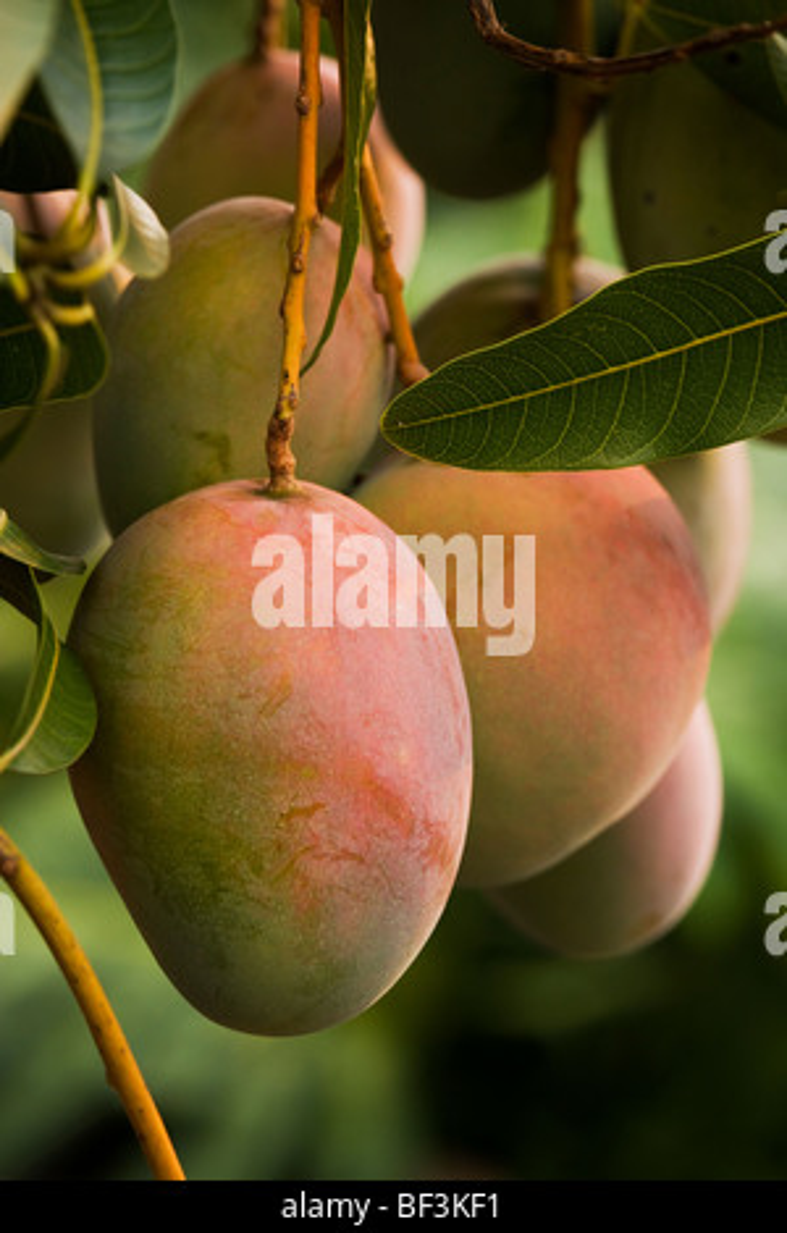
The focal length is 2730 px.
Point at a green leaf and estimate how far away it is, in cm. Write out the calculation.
Location: (140, 232)
Edges: (119, 177), (158, 276)
Size in the image = sqrt((158 - 119)^2 + (276 - 177)^2) = 106 px
True size ≈ 2.1 cm
Distance = focal length * true size / size in the image = 2730 * 2.1 / 106 = 54.1 cm
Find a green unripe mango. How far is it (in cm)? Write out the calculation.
Location: (271, 759)
Edges: (208, 491), (323, 1027)
Size in the image = sqrt((323 - 208)^2 + (1027 - 491)^2) = 548 px
True size ≈ 11.6 cm
Distance = focal length * true size / size in the image = 2730 * 11.6 / 548 = 57.8 cm
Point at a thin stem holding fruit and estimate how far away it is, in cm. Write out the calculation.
Location: (389, 276)
Edges: (365, 148), (413, 384)
Size in the image = sqrt((413 - 365)^2 + (384 - 148)^2) = 241 px
True size ≈ 6.0 cm
Distance = focal length * true size / size in the image = 2730 * 6.0 / 241 = 68.0 cm
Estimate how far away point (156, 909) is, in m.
0.585
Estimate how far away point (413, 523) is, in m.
0.672
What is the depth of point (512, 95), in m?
0.797
